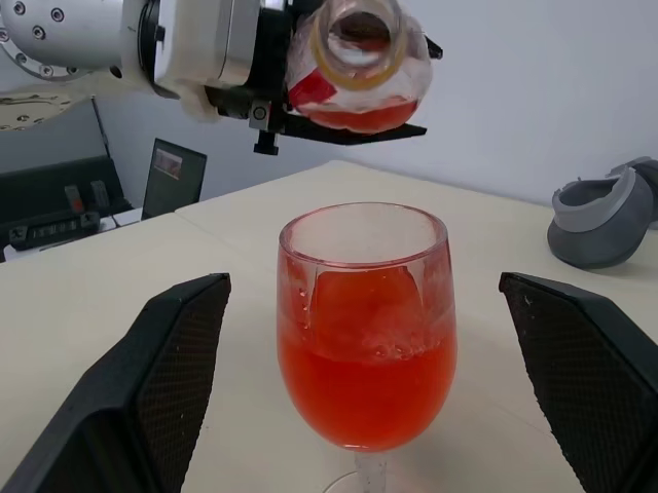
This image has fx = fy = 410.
Check the photo: how much farther is the surface at x=103, y=63 than the surface at x=188, y=427?
Options: 6.2 cm | 28.9 cm | 13.4 cm
Answer:
13.4 cm
For the surface at x=182, y=364 and the surface at x=615, y=267, which is farther from the camera?
Options: the surface at x=615, y=267 | the surface at x=182, y=364
Answer:
the surface at x=615, y=267
Who is nearer to the camera, the surface at x=627, y=196 or the surface at x=297, y=105?
Options: the surface at x=627, y=196 | the surface at x=297, y=105
Answer:
the surface at x=297, y=105
I want to know how far the surface at x=308, y=293 is from the camera.
Options: 14.2 cm | 1.4 cm | 6.6 cm | 3.0 cm
Answer:
14.2 cm
How much distance lies between the surface at x=182, y=364 and the surface at x=615, y=267, point to point?
Options: 49.1 cm | 104.8 cm | 10.8 cm | 23.0 cm
Answer:
49.1 cm
